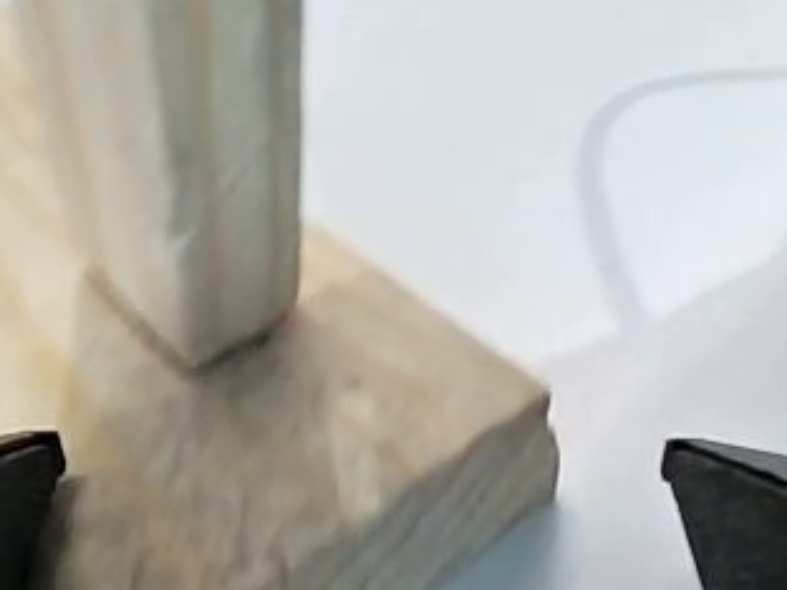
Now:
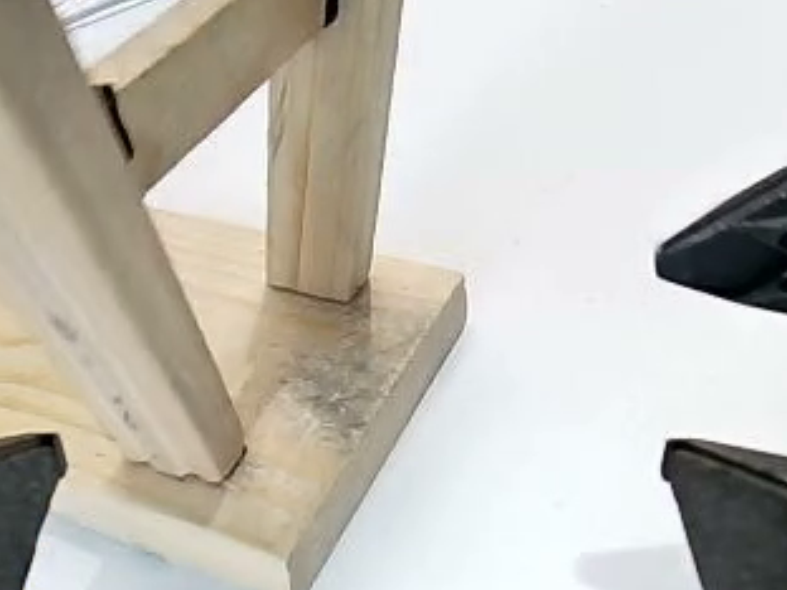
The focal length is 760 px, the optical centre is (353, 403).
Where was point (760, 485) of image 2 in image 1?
on the gripper
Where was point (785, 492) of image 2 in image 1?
on the gripper
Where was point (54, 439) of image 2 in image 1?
on the gripper
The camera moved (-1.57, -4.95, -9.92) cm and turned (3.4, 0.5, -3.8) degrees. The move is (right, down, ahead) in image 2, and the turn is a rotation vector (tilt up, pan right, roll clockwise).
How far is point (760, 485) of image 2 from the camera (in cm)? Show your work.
Same point in image 1: it moves with the camera, so can't triangulate
Estimated depth: about 7.7 cm
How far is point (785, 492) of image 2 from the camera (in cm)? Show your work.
Same point in image 1: it moves with the camera, so can't triangulate
Estimated depth: about 7.3 cm
